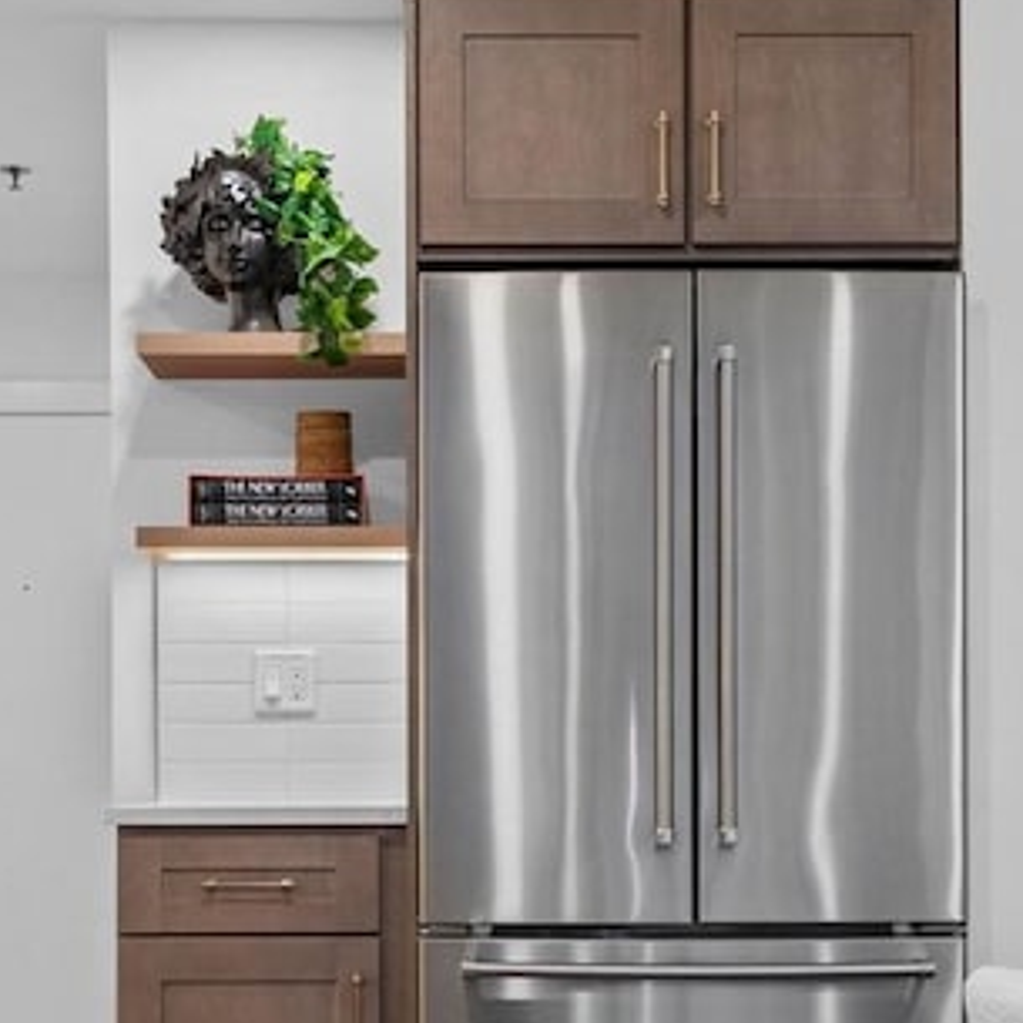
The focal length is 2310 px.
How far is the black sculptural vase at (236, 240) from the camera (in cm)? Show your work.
Opposite edges: (216, 148), (271, 331)
Actual size ≈ 32.9 cm
Apparent size = sqrt((271 - 216)^2 + (331 - 148)^2) = 191 px
Distance = focal length * actual size / apparent size = 2310 * 32.9 / 191 = 397.9 cm
